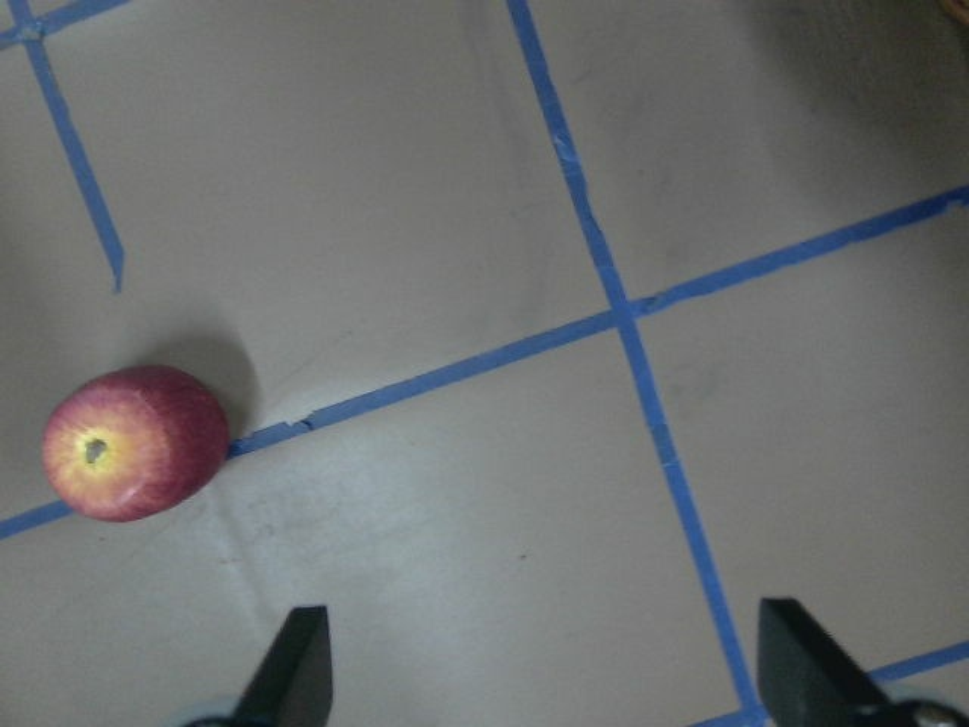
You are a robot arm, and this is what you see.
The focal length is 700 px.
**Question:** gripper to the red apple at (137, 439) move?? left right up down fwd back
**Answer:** 173mm left, then 5mm up, then 164mm forward

